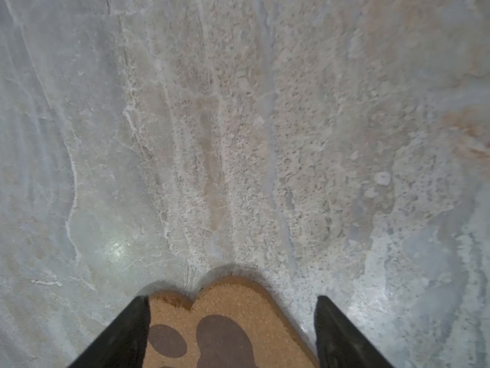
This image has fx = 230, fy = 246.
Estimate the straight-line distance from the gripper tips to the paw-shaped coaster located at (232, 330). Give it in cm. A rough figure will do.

4

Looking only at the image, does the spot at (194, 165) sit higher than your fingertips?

yes

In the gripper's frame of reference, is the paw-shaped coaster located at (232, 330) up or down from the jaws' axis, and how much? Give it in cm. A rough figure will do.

4 down

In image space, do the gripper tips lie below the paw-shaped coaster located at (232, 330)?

no

